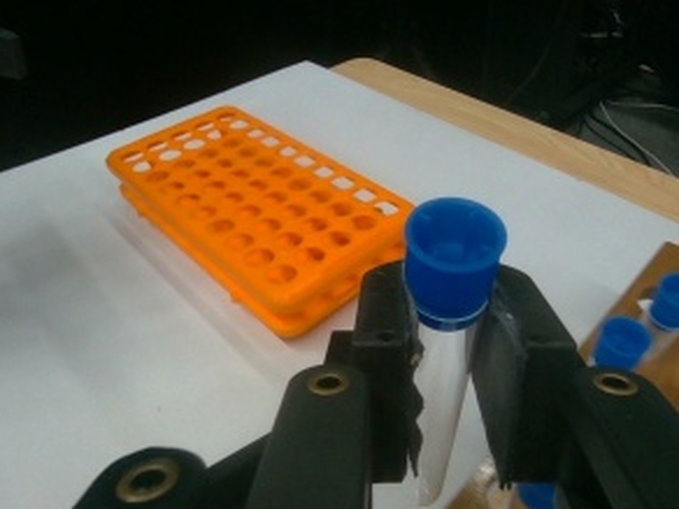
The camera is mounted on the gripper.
Compared with the blue cap at <456, 231>, is the orange rack at <277, 217> further right or left in the photo?

left

Given a 30 millimeters finger opening, is the blue cap at <456, 231> too wide? True or false?

false

For the orange rack at <277, 217> to reach the blue cap at <456, 231>, which depth direction relative to the camera is needed: farther or closer?

closer

